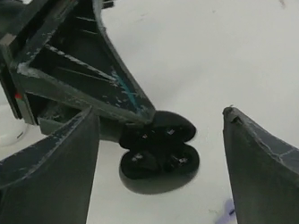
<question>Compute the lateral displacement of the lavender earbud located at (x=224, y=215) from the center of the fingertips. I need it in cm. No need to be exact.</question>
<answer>Right by 6cm.</answer>
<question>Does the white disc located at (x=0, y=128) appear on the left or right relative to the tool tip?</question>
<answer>Left.</answer>
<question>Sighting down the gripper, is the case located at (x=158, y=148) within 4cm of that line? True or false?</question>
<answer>False.</answer>
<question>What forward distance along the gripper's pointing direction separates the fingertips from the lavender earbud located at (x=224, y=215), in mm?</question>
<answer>Approx. 26mm.</answer>
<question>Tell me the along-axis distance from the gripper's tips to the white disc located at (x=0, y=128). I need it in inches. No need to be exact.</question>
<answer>Approx. 4in.</answer>
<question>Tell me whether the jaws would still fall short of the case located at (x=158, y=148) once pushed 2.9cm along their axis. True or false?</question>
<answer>False.</answer>
